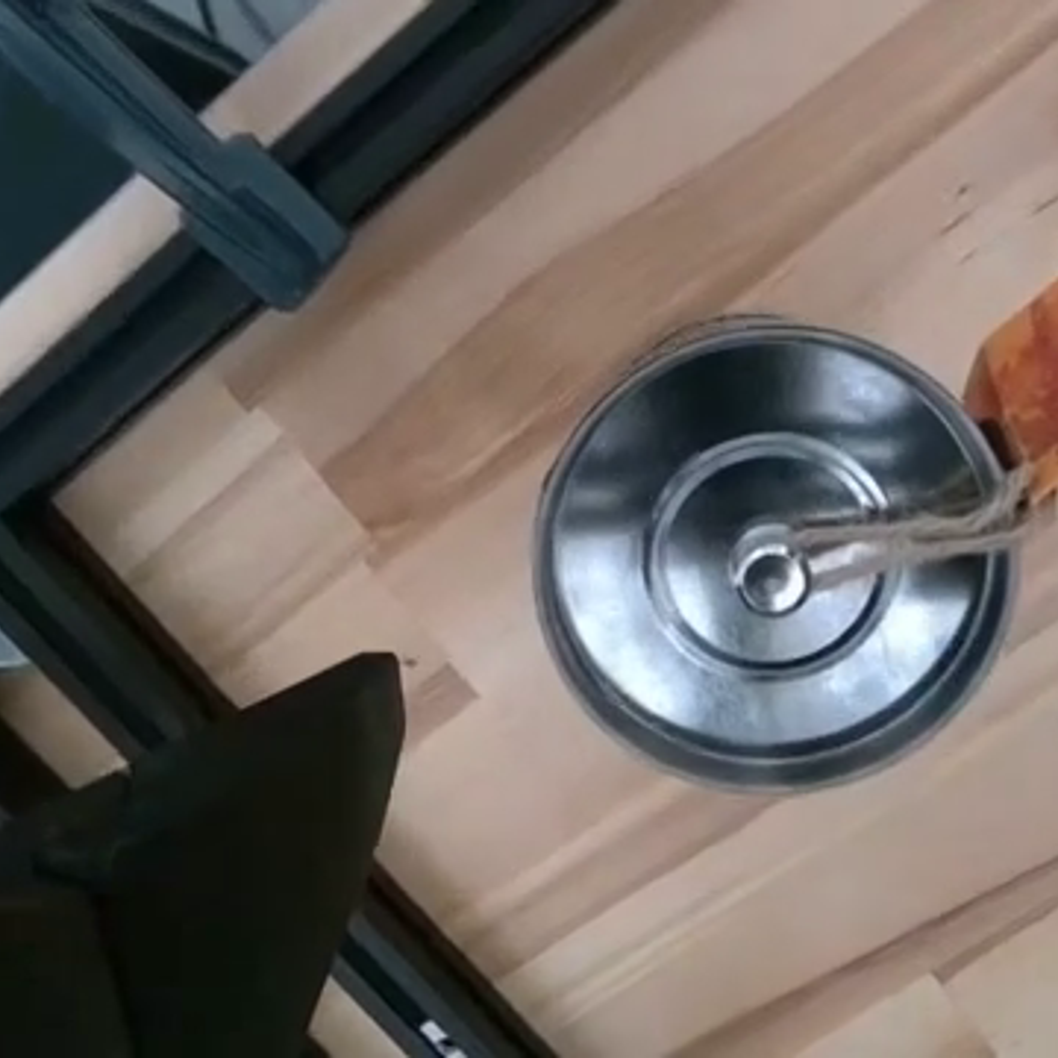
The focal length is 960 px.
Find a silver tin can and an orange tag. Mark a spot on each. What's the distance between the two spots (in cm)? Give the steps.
Silver tin can: at (774, 686), depth ≈ 15.6 cm
Orange tag: at (1041, 401), depth ≈ 15.3 cm
Difference in the image plane ≈ 6.3 cm
Depth difference = 15.6 - 15.3 = 0.3 cm
Straight-line distance = √(difference in the image plane² + depth difference²) = √(6.3² + 0.3²) = 6.3 cm
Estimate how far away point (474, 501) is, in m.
0.24
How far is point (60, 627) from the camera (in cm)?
23.6
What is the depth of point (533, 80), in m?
0.22
